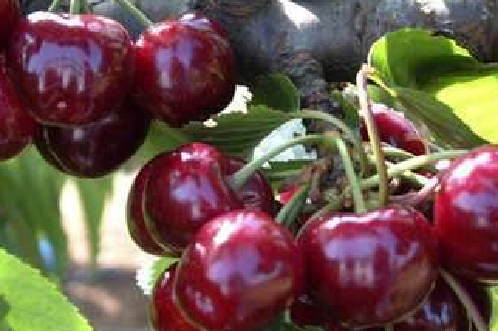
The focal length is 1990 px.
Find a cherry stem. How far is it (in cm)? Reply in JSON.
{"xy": [373, 133], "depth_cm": 40.3}
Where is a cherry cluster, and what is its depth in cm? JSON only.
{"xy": [344, 252], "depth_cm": 38.5}
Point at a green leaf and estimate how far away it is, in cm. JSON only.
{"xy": [238, 130], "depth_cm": 43.9}
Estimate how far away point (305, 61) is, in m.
0.46
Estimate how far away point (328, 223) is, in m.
0.39
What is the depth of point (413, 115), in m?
0.45
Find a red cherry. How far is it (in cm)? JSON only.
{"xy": [370, 265], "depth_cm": 38.7}
